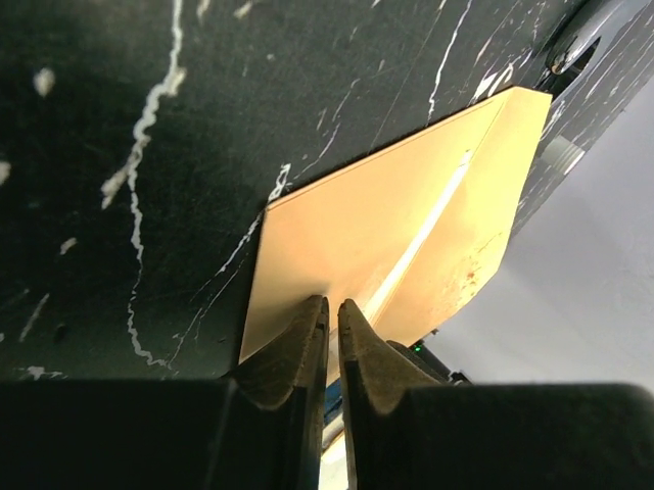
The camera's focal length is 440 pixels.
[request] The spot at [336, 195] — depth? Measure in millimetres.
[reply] 104 millimetres
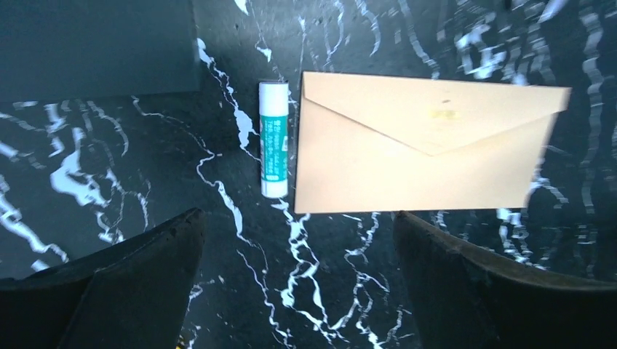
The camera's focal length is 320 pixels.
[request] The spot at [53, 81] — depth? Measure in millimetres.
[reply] 188 millimetres
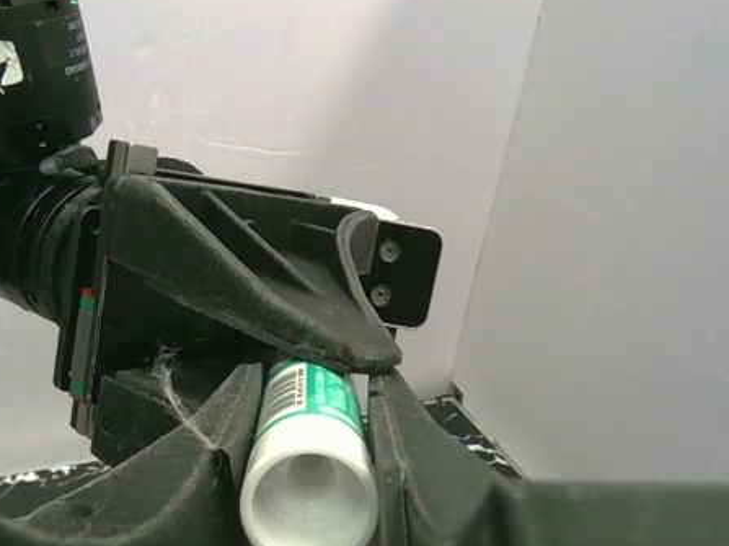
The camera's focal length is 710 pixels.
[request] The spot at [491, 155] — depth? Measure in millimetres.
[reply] 852 millimetres
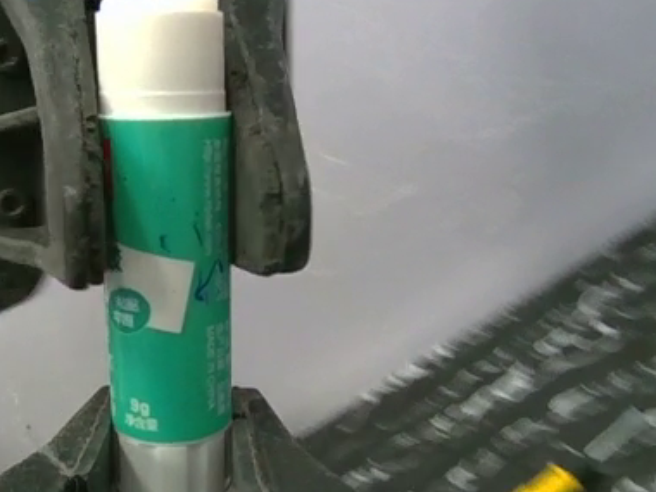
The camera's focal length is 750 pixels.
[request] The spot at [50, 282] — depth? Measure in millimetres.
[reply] 701 millimetres
